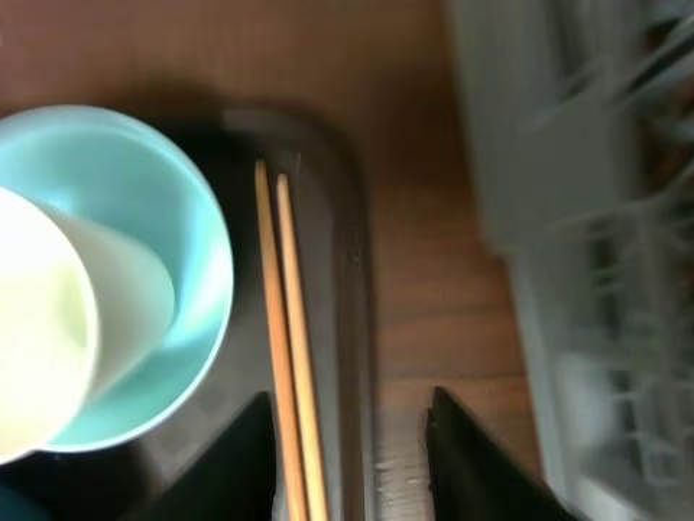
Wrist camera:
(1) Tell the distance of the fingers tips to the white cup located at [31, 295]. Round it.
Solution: Approximately 10cm.
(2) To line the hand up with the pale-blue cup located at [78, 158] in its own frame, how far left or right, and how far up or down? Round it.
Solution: Left by 10cm; up by 3cm.
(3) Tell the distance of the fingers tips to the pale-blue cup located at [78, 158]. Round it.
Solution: Approximately 15cm.
